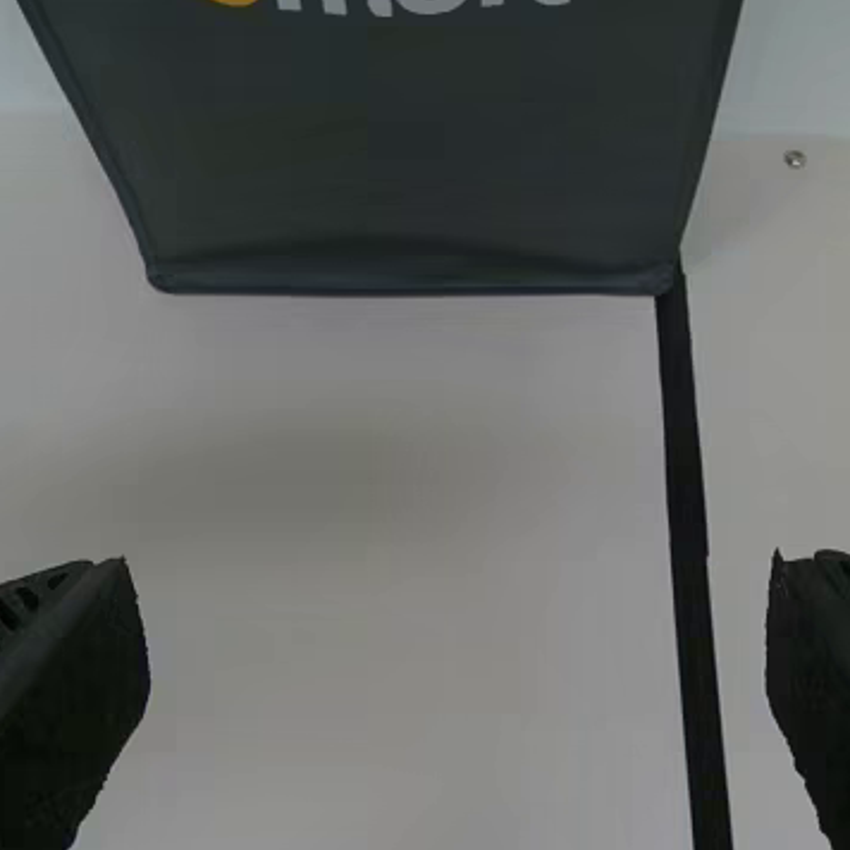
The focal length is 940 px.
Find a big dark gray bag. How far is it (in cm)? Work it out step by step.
Position in the image: (390, 151)
Opposite edges: (82, 122), (712, 122)
Apparent size = 712 - 82 = 630 px
Actual size ~ 28.8 cm
Depth = focal length * actual size / apparent size = 940 * 28.8 / 630 = 43.0 cm
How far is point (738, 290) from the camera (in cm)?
54.5
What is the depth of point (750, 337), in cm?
53.0
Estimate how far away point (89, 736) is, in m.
0.099
